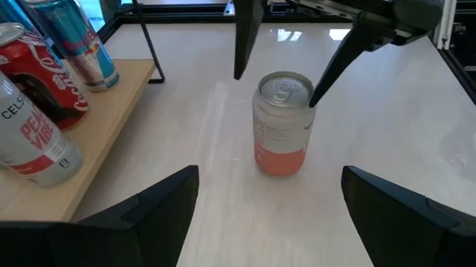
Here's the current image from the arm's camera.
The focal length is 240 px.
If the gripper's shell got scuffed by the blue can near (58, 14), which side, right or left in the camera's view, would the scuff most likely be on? Left
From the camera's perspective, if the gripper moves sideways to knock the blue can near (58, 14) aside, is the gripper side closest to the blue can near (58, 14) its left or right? Left
